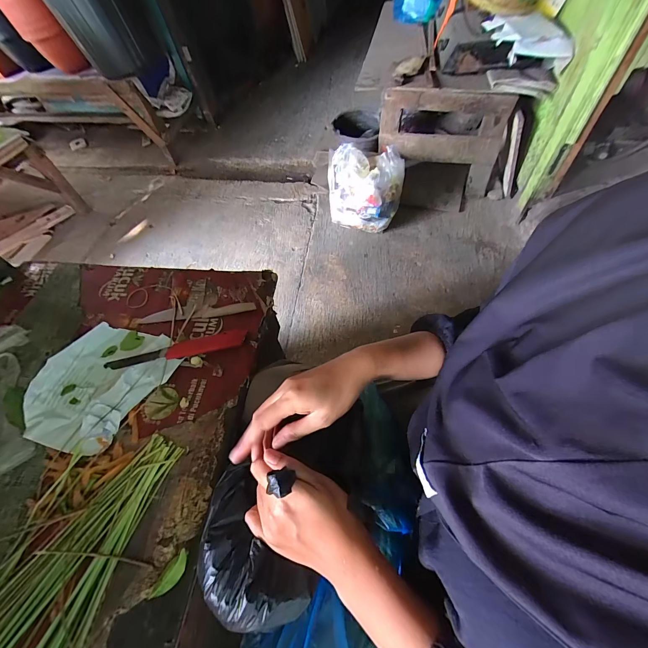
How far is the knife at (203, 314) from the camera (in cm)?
58.2
